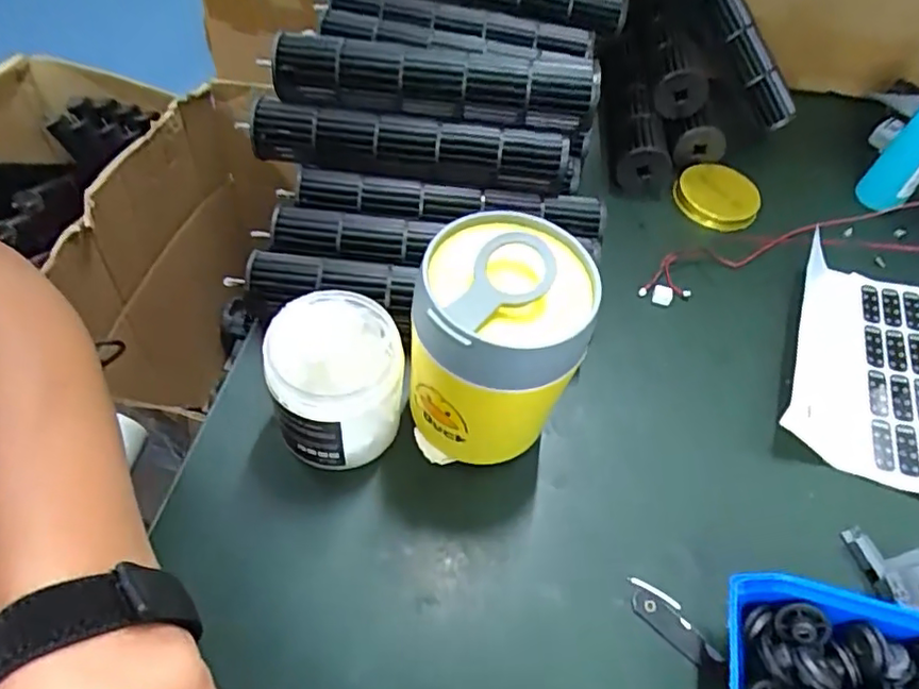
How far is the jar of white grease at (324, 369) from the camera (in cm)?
37.2
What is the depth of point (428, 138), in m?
0.46
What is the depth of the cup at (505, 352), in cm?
35.8
